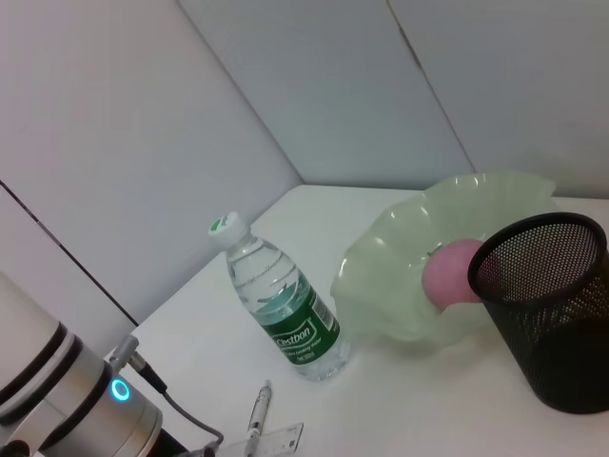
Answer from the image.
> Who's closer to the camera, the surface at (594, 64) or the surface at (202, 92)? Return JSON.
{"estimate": "surface at (594, 64)"}
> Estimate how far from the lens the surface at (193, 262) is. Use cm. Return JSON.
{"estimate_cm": 96}
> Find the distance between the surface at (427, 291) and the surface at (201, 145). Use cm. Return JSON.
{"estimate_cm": 55}
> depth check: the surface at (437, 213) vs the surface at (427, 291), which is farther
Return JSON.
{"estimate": "surface at (437, 213)"}
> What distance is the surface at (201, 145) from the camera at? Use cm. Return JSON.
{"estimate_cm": 93}
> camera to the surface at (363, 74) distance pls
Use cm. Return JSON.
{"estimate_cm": 68}
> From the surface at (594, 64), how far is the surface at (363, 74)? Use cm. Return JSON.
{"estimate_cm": 28}
